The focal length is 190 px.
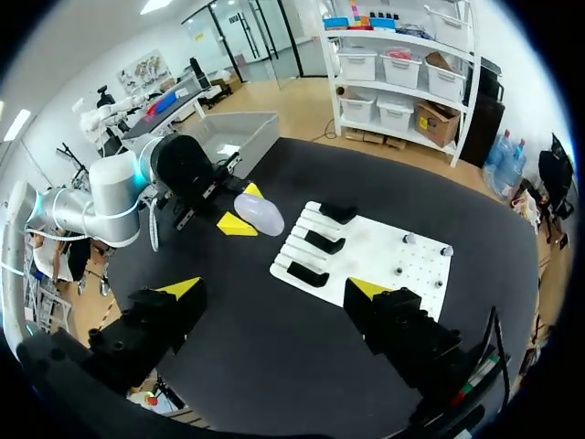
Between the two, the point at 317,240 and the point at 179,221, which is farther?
the point at 317,240

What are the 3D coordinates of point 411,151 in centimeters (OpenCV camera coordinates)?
(115.0, -54.7, 135.8)

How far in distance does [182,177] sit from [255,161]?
0.956 feet

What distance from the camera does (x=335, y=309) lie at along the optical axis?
10.08 inches

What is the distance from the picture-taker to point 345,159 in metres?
0.426

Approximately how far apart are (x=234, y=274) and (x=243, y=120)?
0.484 m

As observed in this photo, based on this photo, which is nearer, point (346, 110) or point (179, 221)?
point (179, 221)

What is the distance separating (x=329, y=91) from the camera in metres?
2.370

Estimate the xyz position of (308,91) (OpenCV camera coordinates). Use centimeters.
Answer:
(41.7, -186.6, 250.7)

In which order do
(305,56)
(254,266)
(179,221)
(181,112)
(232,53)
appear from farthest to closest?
(232,53)
(305,56)
(181,112)
(254,266)
(179,221)

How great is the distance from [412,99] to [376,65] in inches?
15.79

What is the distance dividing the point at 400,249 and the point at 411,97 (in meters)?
1.538

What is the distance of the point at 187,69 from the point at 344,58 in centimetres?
408.9

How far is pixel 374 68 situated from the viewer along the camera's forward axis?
95.9cm

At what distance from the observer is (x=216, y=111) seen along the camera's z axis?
2989 mm

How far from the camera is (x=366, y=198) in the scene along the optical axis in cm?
35.4

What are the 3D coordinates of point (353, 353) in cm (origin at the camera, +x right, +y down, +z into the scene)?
(10.4, 20.1, 21.0)

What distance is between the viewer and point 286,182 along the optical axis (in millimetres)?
432

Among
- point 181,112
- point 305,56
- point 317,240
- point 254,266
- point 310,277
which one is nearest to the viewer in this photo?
point 310,277

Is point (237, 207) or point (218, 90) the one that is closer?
point (237, 207)

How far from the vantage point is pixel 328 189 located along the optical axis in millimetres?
390

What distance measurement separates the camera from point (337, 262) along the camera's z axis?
292mm

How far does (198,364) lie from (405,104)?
1833 mm
